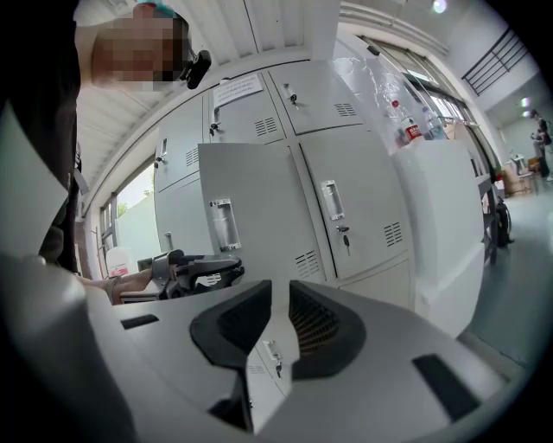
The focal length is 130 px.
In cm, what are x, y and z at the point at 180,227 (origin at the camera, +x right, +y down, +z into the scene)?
(-35.3, 3.0, 40.5)

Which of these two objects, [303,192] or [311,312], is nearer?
[311,312]

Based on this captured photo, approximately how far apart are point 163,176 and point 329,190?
0.632 m

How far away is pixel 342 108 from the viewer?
349 mm

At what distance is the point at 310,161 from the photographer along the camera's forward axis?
1.160ft

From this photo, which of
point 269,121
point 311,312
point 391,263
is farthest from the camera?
point 269,121

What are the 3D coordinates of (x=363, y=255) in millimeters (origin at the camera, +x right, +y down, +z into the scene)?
(241, 104, 325)

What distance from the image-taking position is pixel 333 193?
1.101ft

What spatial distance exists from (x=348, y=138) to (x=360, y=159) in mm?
81

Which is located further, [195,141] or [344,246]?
[195,141]

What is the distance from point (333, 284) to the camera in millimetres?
336

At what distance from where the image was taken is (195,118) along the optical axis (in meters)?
0.424

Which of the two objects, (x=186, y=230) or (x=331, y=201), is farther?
(x=186, y=230)

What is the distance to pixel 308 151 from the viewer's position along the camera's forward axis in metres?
0.356

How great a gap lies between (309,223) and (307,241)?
0.050m

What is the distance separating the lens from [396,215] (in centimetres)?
31.7

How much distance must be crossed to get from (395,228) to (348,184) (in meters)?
0.201

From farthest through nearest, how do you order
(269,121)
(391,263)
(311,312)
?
(269,121), (391,263), (311,312)

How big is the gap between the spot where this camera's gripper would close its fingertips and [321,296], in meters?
0.048

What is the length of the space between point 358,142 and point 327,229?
296 millimetres

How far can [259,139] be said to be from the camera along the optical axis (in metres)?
0.381

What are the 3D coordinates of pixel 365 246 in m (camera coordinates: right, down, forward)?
(0.246, 0.077, 0.326)

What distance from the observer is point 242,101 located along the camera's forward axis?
1.305 feet

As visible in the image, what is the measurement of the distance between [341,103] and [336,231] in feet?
1.494

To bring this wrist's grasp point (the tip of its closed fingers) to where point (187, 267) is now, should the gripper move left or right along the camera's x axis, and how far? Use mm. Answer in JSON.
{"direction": "left", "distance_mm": 134}

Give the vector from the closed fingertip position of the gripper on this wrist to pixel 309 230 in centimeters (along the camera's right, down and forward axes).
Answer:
(9.4, -2.1, 24.5)

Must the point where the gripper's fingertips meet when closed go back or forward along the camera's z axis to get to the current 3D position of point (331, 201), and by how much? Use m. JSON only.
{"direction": "forward", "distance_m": 0.229}
